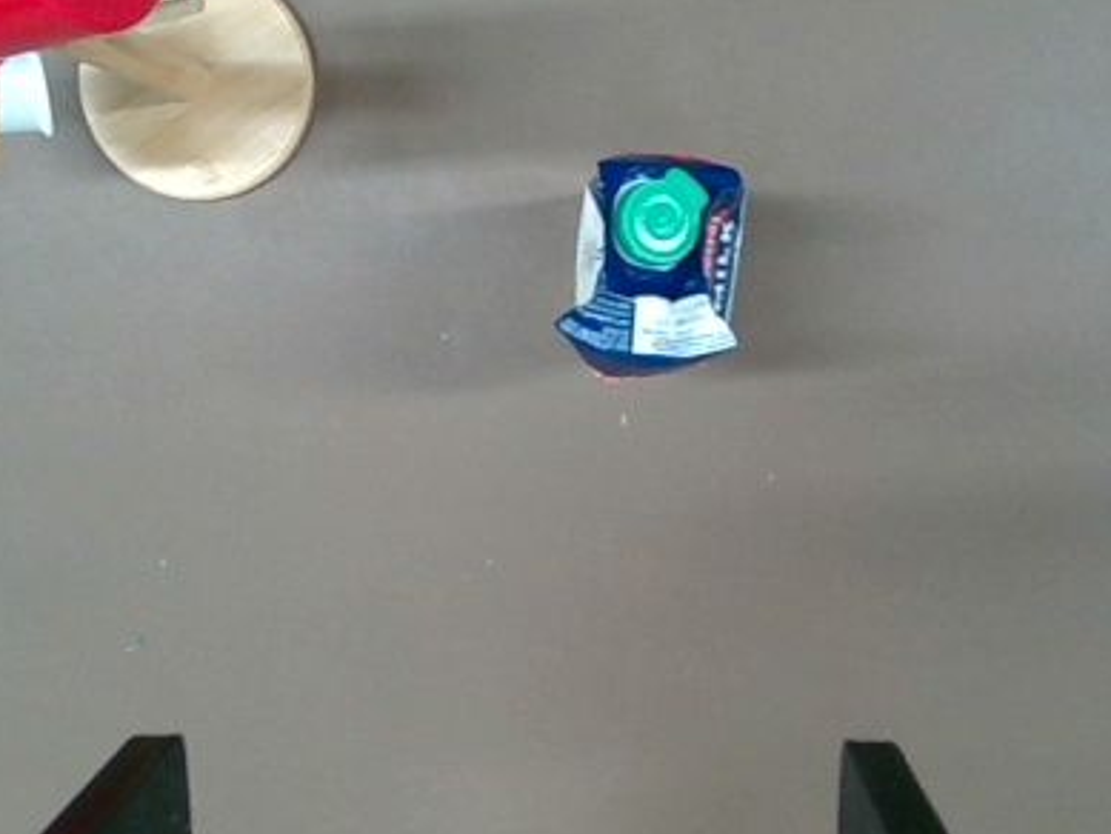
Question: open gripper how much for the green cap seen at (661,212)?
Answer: 39mm.

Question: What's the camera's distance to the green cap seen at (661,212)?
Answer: 404mm.

